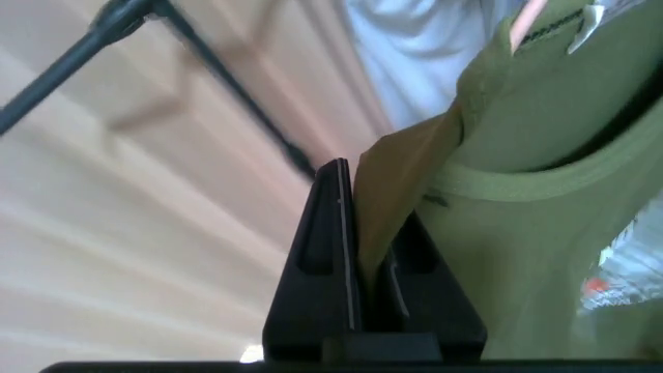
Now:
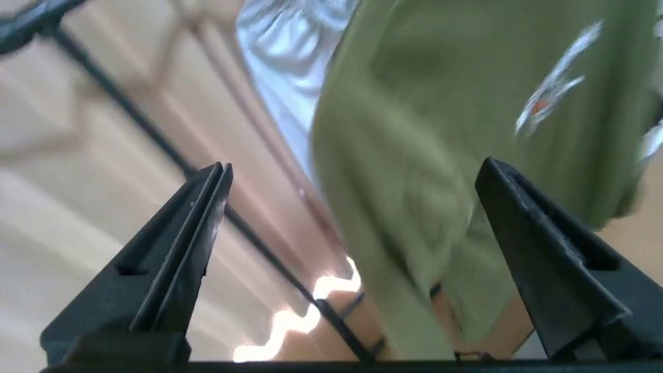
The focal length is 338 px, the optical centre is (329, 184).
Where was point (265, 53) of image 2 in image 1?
[373, 10]
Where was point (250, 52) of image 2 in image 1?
[355, 10]
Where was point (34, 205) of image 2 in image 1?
[147, 167]
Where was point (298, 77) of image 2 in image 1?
[406, 37]
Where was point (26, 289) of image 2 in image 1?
[143, 237]
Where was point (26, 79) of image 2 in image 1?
[137, 46]
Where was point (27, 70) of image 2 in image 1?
[138, 38]
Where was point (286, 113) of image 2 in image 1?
[387, 78]
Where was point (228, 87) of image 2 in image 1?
[327, 50]
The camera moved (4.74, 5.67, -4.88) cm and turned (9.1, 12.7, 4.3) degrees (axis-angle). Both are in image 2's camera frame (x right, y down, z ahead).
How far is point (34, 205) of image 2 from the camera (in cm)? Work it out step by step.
In image 1: (147, 167)
Lens distortion: small
Without the rotation = (147, 167) rotated by (-9.1, -12.7, -4.3) degrees = (34, 242)
Disparity in y = 242 - 205 = 37 px
Pixels from centre = 242 - 184 = 58 px
Depth = (focal length × move down - pixels from centre × move ahead) / disparity = (338 × 5.67 - 58 × (-4.88)) / 37 = (1916.46 - (-283.04)) / 37 = 2199.5 / 37 = 59.4 cm
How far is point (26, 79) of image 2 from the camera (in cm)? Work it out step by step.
In image 1: (137, 46)
Lens distortion: small
Without the rotation = (137, 46) rotated by (-9.1, -12.7, -4.3) degrees = (26, 107)
Disparity in y = 107 - 79 = 28 px
Pixels from centre = 107 - 184 = -77 px
Depth = (focal length × move down - pixels from centre × move ahead) / disparity = (338 × 5.67 - (-77) × (-4.88)) / 28 = (1916.46 - 375.76) / 28 = 1540.7 / 28 = 55.0 cm
